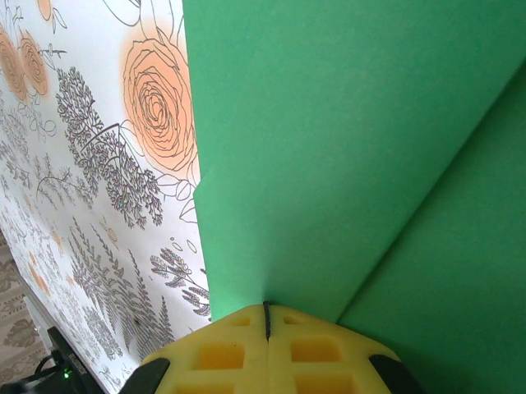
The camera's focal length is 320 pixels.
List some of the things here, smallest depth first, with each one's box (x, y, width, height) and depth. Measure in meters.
1. green paper sheet: [339, 66, 187, 328]; 0.057 m
2. green paper sheet: [184, 0, 342, 321]; 0.061 m

